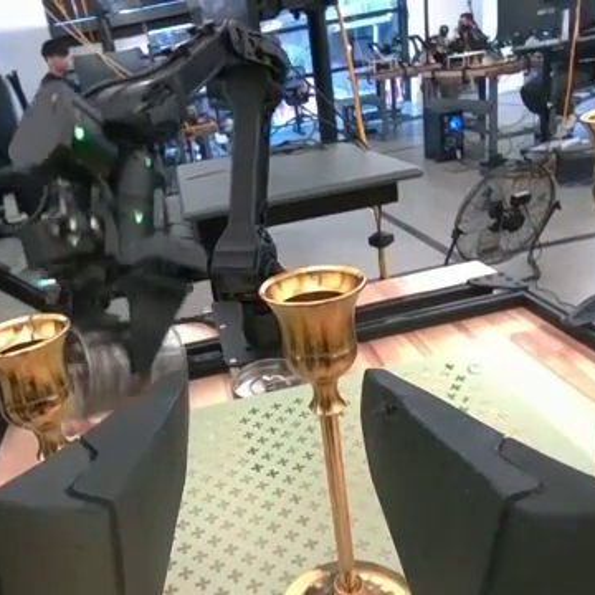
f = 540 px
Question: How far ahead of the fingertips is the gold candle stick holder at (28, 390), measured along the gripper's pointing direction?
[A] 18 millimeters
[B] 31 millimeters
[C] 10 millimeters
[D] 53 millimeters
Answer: D

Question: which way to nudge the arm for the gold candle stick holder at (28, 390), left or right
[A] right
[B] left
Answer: B

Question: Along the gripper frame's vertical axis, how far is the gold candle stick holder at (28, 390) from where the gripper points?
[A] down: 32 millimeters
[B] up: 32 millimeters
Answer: A

